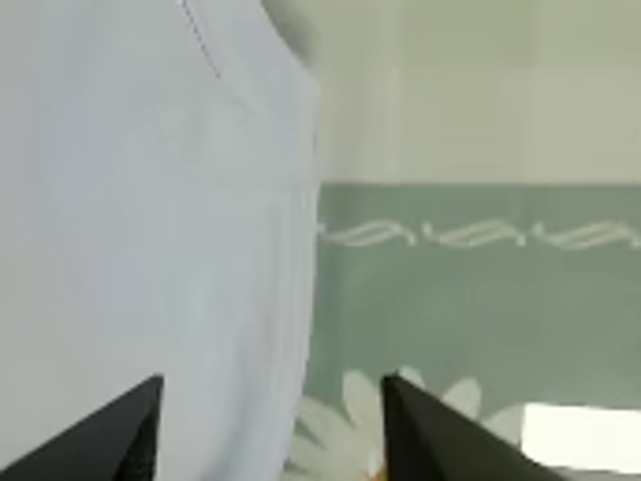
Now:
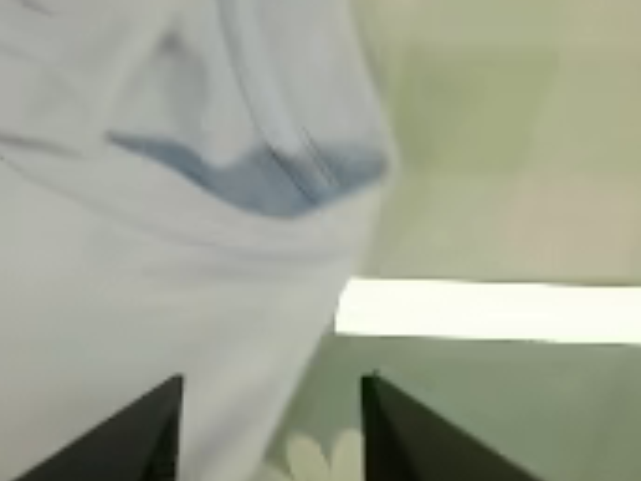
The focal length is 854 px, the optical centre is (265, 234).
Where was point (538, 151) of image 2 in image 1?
[554, 34]
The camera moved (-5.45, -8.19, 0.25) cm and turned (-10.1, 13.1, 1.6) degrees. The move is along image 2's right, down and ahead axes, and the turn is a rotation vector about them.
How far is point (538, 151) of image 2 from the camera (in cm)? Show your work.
In image 1: (554, 34)
Lens distortion: small
Without the rotation = (554, 34) rotated by (10.1, -13.1, -1.6) degrees = (351, -125)
Shift in y = -125 - 151 = -276 px
Pixels from centre = -125 - 234 = -359 px
Depth = (focal length · move down - pixels from centre · move ahead) / shift = (854 · (-8.19) - (-359) · 0.25) / (-276) = (-6994.26 - (-89.75)) / (-276) = -6904.51 / (-276) = 25.0 cm
